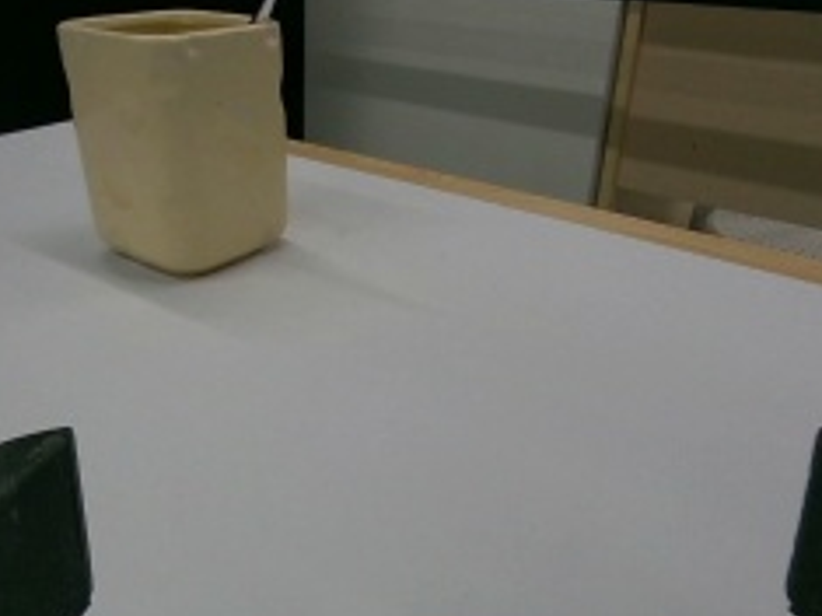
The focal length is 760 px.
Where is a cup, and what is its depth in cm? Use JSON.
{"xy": [173, 68], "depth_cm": 31.6}
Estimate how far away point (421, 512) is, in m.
0.227
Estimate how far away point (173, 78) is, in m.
0.318
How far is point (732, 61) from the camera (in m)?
1.283
